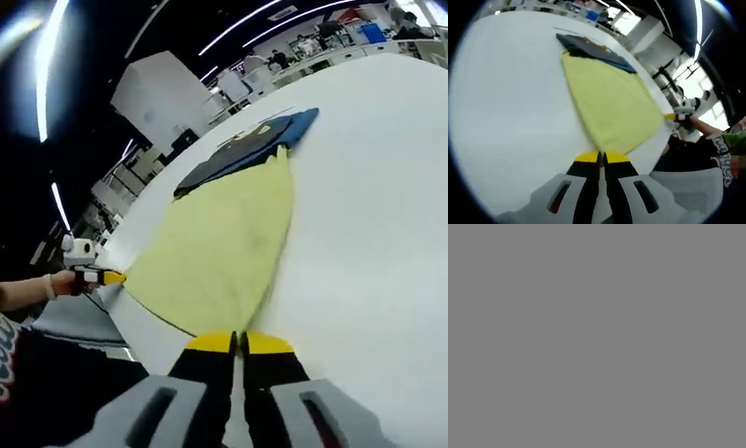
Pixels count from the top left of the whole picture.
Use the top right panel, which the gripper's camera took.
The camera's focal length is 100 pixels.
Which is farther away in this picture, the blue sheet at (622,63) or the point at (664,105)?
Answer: point at (664,105)
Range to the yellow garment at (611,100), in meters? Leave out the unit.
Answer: 0.196
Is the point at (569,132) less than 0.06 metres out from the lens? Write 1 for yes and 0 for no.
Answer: 0
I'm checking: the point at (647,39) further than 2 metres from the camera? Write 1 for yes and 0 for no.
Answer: 1
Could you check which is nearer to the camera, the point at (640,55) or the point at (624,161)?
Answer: point at (624,161)
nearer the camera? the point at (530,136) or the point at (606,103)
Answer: point at (530,136)
